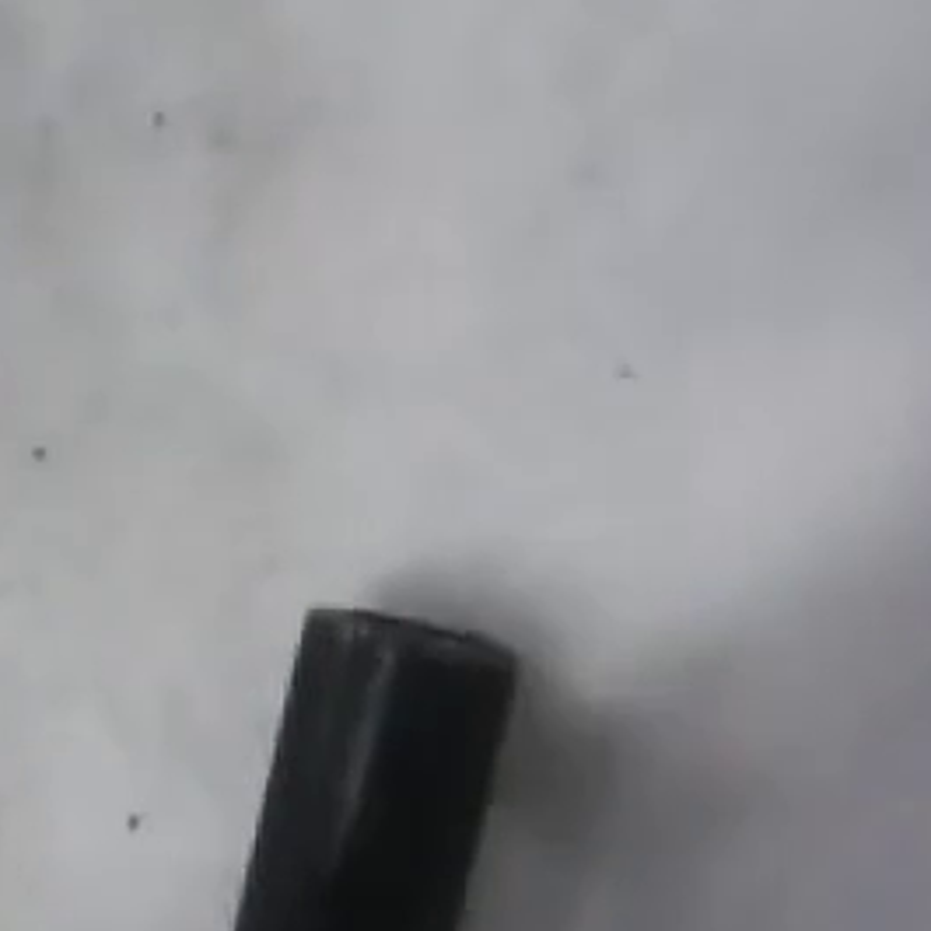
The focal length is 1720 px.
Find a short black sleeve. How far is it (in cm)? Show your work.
Location: (365, 838)
Edges: (261, 819), (469, 866)
Size in the image = sqrt((469 - 261)^2 + (866 - 819)^2) = 213 px
Physical size: about 1.6 cm
Depth = focal length * physical size / size in the image = 1720 * 1.6 / 213 = 12.9 cm
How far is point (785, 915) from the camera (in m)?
0.136
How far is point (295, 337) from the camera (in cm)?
14.5
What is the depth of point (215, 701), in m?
0.148
